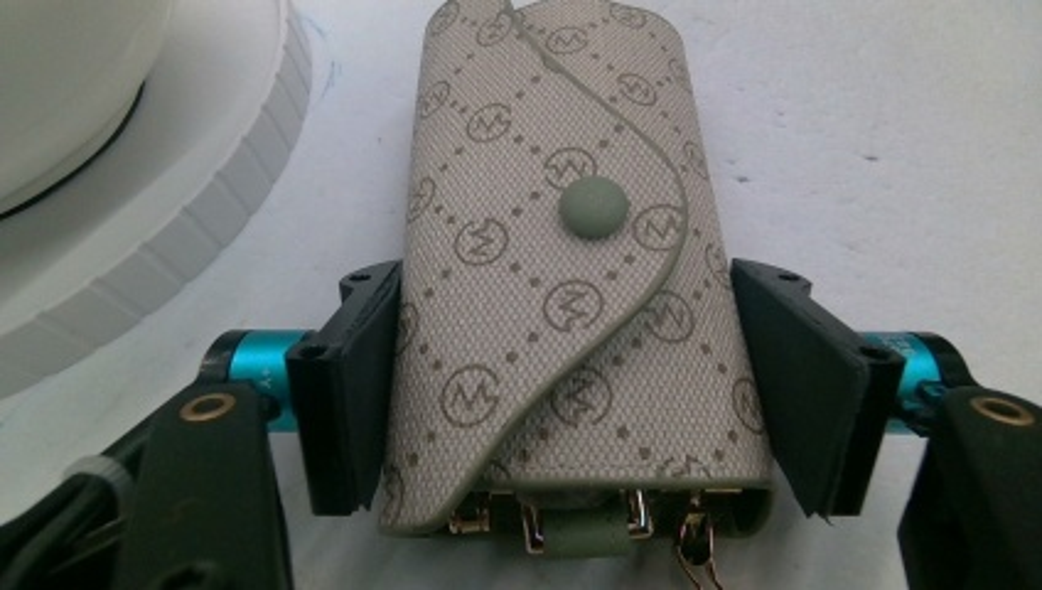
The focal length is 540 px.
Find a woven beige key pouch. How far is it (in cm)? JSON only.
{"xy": [573, 374], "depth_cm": 7.1}
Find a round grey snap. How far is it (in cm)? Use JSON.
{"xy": [595, 202], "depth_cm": 7.7}
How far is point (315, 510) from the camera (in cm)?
7.0
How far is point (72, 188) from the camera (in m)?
0.107
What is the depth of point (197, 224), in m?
0.111
